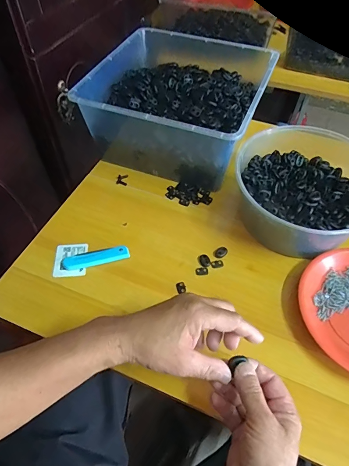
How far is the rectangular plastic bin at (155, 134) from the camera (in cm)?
66.7
